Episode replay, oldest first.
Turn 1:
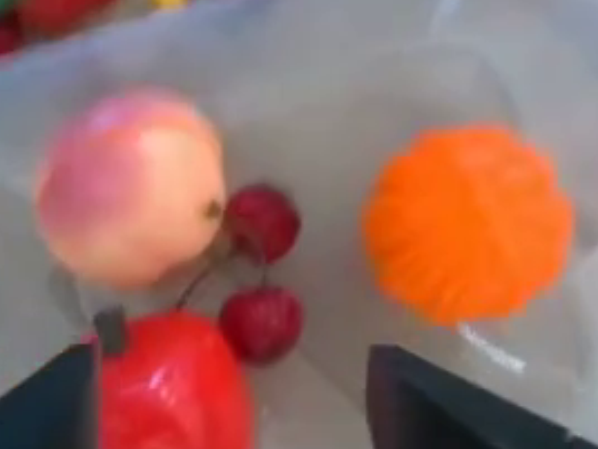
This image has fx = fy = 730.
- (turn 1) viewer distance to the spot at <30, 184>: 0.227 m
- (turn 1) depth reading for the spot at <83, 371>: 0.090 m
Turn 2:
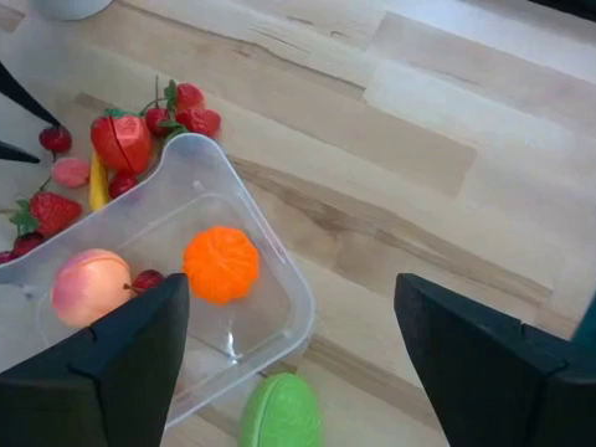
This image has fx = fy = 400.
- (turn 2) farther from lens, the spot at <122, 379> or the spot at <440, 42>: the spot at <440, 42>
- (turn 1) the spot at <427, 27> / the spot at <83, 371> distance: 0.176 m
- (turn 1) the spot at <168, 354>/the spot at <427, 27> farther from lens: the spot at <427, 27>
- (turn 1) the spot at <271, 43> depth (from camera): 0.232 m
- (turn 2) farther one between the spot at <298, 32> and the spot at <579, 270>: the spot at <298, 32>
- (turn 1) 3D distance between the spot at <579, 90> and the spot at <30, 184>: 0.171 m
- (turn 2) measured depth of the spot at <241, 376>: 0.280 m
